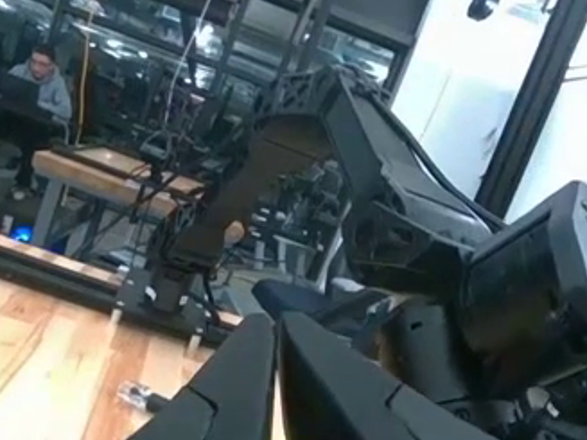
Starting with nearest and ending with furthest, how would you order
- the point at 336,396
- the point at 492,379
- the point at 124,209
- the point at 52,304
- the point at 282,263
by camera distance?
the point at 336,396 → the point at 492,379 → the point at 52,304 → the point at 124,209 → the point at 282,263

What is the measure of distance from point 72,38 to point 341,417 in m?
4.179

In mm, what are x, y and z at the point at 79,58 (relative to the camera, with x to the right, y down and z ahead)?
(-1432, -1084, 3775)

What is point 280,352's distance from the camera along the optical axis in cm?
9.1

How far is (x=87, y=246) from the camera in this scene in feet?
8.257

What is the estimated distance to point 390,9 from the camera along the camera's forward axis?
13.415 feet

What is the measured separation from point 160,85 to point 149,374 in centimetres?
347.0

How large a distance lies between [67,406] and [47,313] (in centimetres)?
20.5

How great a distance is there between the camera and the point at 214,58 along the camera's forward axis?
13.117 feet

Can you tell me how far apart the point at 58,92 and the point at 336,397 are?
12.459ft

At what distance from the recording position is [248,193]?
610mm

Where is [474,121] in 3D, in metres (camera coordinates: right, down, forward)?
(1.153, -0.634, 3.909)

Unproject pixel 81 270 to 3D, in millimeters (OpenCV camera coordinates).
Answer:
(-309, 73, 819)

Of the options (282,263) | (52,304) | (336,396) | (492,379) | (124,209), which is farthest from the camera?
(282,263)

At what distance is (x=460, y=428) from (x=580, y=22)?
2.702 ft

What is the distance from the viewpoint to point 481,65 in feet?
12.816

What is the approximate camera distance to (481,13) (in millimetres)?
3882

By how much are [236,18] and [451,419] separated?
13.765 feet

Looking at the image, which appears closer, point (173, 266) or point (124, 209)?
point (173, 266)

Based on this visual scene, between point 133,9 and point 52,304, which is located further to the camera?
point 133,9

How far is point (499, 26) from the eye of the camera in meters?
3.894

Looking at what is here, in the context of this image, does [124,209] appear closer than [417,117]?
Yes

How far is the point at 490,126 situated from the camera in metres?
3.910
